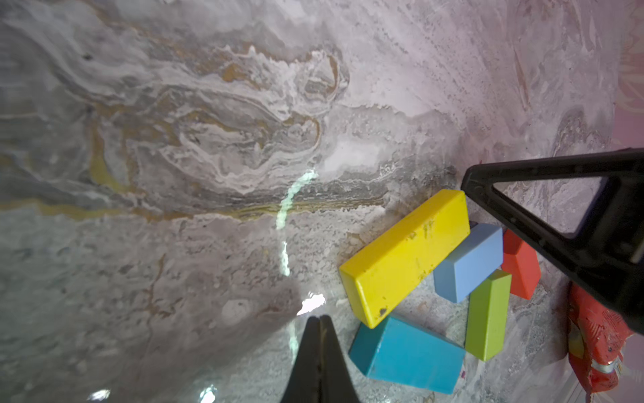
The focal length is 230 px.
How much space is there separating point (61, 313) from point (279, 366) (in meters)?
0.078

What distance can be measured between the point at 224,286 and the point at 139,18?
0.086m

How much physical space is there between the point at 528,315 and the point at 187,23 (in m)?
0.365

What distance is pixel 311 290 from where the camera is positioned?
0.347 ft

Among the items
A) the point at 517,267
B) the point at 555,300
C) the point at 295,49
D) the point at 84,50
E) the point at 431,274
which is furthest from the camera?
the point at 555,300

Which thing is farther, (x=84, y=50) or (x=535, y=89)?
(x=535, y=89)

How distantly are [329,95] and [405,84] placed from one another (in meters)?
0.050

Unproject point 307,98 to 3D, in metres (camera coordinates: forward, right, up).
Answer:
(0.096, -0.005, 0.040)

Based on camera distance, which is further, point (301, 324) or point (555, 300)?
point (555, 300)

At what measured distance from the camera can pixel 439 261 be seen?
130 mm

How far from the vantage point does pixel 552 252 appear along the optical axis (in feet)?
0.368

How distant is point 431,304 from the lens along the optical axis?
0.513ft

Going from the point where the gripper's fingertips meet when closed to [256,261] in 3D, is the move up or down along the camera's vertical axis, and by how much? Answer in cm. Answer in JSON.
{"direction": "up", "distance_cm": 2.6}

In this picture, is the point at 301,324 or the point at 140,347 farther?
the point at 301,324

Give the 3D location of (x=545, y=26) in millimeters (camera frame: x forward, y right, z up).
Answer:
(202, 204, 145)

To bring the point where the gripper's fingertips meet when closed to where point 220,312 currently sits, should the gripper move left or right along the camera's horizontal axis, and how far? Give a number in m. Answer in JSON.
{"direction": "left", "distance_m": 0.038}

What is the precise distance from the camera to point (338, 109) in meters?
0.104

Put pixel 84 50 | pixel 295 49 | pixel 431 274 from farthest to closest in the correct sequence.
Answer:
pixel 431 274
pixel 295 49
pixel 84 50

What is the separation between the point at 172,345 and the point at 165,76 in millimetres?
85

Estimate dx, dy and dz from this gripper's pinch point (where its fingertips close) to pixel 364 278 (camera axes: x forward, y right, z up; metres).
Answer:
(0.006, 0.020, 0.017)

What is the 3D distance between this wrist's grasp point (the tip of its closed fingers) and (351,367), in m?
0.049

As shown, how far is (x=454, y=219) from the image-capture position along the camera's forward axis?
132mm

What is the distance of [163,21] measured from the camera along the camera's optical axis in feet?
0.231

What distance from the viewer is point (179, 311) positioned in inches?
3.15

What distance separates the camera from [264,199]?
0.091m

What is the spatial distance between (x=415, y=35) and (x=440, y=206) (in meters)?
0.089

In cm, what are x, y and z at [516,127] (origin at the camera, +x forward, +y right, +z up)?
(19.2, 16.8, 5.7)
